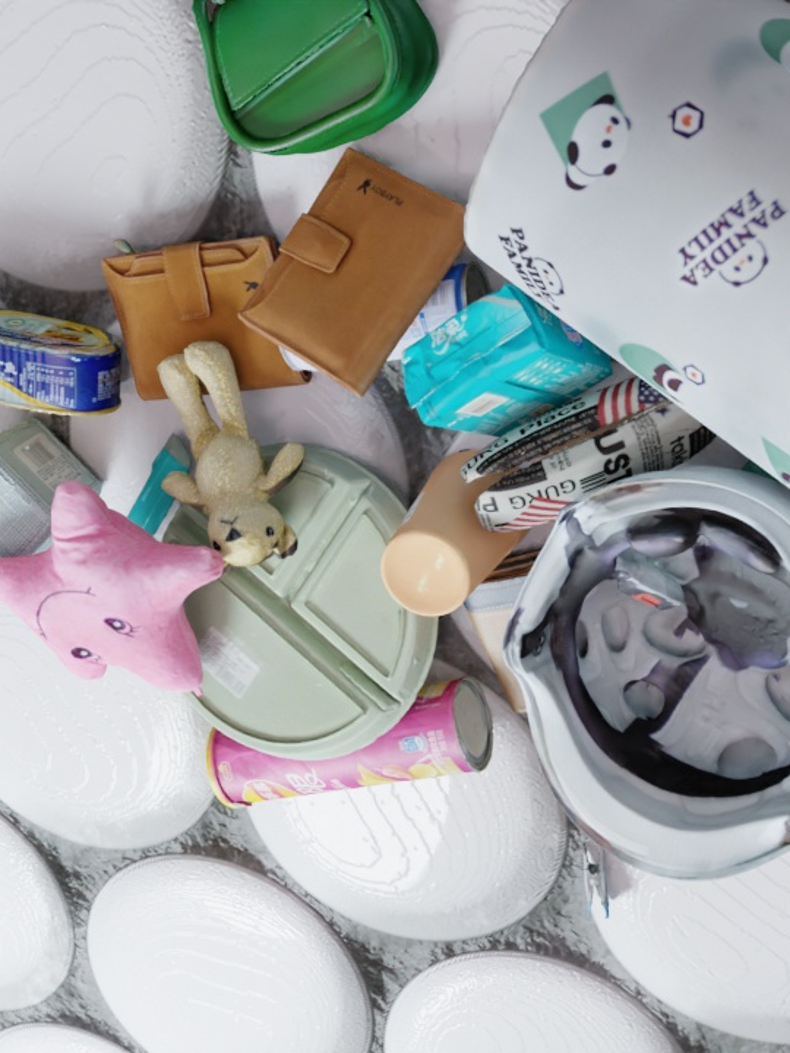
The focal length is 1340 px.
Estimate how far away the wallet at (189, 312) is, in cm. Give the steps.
Edge pixels: (105, 280), (278, 252)
Real span ≈ 11.9 cm
Span in pixels = √((278 - 105)² + (280 - 252)²) = 175 px
Distance = focal length × real span / span in pixels = 1340 × 11.9 / 175 = 91.1 cm
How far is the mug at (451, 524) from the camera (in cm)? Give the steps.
Edge pixels: (499, 477), (392, 598)
Real span ≈ 10.5 cm
Span in pixels = √((499 - 392)² + (598 - 477)²) = 162 px
Distance = focal length × real span / span in pixels = 1340 × 10.5 / 162 = 86.9 cm
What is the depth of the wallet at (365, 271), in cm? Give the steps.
Edge pixels: (419, 183), (299, 358)
Real span ≈ 13.1 cm
Span in pixels = √((419 - 299)² + (358 - 183)²) = 212 px
Distance = focal length × real span / span in pixels = 1340 × 13.1 / 212 = 82.8 cm
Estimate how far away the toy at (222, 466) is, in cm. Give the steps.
Edge pixels: (158, 366), (297, 546)
Real span ≈ 15.4 cm
Span in pixels = √((297 - 158)² + (546 - 366)²) = 227 px
Distance = focal length × real span / span in pixels = 1340 × 15.4 / 227 = 90.9 cm
